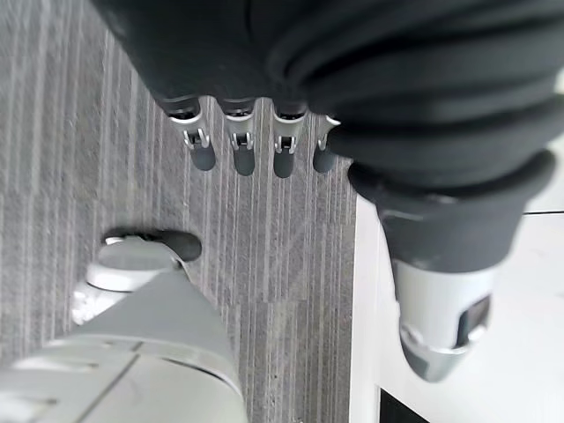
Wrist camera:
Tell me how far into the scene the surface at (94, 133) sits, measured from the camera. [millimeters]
521 millimeters
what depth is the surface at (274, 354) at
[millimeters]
665 millimeters
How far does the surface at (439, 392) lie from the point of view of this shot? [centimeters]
49.8 centimeters
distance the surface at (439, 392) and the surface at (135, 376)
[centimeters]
56.5 centimeters
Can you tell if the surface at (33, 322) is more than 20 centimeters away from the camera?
yep
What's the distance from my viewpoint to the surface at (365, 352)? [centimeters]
69.1 centimeters
